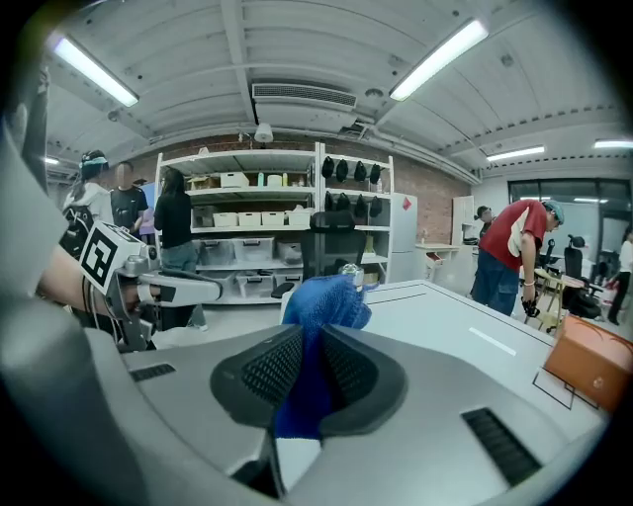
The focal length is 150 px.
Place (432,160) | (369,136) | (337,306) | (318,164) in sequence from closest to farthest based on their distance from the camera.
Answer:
(337,306) → (318,164) → (369,136) → (432,160)

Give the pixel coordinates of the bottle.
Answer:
(351, 272)

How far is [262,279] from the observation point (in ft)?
5.39

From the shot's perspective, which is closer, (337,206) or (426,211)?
(337,206)

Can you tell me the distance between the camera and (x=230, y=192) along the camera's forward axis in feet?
4.75

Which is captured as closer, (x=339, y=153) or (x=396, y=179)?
(x=339, y=153)

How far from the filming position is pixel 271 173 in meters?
2.03

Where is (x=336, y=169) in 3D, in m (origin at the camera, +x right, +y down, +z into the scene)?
(0.249, -0.953, 1.593)

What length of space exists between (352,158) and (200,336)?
261.5 cm

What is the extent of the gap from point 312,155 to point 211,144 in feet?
5.74

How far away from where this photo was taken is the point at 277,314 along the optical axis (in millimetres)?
1666

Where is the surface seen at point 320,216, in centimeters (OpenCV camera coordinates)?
(4.5, -27.7, 116.8)

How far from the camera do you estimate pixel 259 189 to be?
149.2 centimetres

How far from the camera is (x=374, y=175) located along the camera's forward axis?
1667 millimetres

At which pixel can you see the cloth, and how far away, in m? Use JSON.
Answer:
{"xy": [318, 309], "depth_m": 0.106}

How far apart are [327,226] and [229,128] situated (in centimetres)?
223.4

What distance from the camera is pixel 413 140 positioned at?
2.39 m

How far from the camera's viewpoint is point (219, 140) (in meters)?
1.81

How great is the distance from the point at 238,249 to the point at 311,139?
2.06 m
